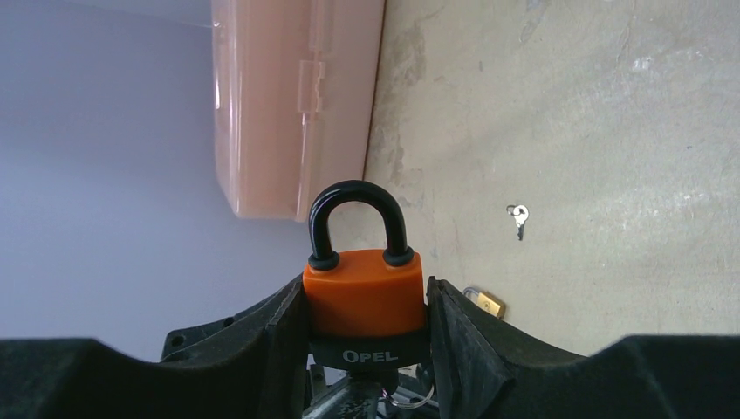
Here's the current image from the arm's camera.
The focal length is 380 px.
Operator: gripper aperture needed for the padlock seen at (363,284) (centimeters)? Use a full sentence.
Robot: Width-wise, the padlock seen at (363,284) comes in at 4.0 centimeters.
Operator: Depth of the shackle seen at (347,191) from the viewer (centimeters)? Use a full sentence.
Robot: The camera's distance to the shackle seen at (347,191) comes out to 11.9 centimeters.
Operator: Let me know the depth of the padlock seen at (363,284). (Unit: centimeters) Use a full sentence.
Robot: The depth of the padlock seen at (363,284) is 12.5 centimeters.
